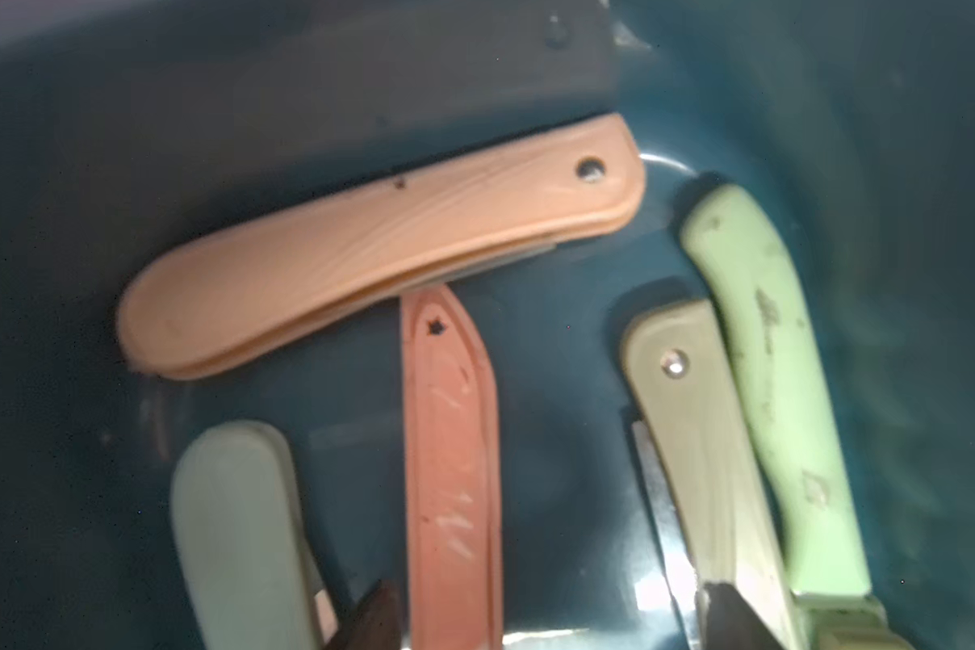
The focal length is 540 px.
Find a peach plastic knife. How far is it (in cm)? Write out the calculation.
Pixel: (449, 382)
Edge pixels: (408, 543), (499, 540)
Span in pixels = √((499 − 408)² + (543 − 540)²) = 91 px
Actual span ≈ 1.8 cm
Depth = focal length × actual span / span in pixels = 540 × 1.8 / 91 = 10.7 cm
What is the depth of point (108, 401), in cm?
10.1
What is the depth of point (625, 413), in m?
0.119
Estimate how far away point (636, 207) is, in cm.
10.5
